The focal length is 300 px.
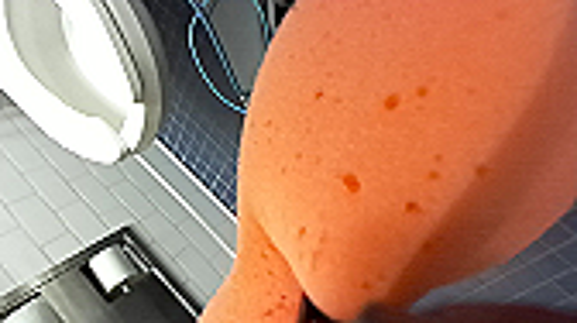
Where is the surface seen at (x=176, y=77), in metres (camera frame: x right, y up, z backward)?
(-0.323, 0.271, -0.935)

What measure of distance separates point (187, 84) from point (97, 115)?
347mm

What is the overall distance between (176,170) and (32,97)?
1.684 ft

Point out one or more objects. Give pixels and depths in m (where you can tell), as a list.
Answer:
- thin blue cable (194, 53)
- dark tiled floor (200, 149): 1.010 m
- orange-red sponge (386, 156)

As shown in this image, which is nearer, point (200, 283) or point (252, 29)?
point (252, 29)

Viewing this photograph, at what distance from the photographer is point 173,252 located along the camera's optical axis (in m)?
0.918

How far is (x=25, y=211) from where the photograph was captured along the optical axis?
0.841 meters

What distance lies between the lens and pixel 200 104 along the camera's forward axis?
3.018 ft

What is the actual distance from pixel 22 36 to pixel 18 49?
0.030 meters

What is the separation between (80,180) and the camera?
0.949 metres

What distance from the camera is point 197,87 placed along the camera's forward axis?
0.896 metres

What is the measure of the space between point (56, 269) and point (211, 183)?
0.485 m

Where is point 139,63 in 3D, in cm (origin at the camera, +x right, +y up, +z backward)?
(-22.5, 16.1, -47.7)

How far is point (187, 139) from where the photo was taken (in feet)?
3.369

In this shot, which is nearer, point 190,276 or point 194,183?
point 190,276

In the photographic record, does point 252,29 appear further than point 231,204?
No

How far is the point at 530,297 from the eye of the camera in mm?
665

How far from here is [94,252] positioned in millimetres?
831
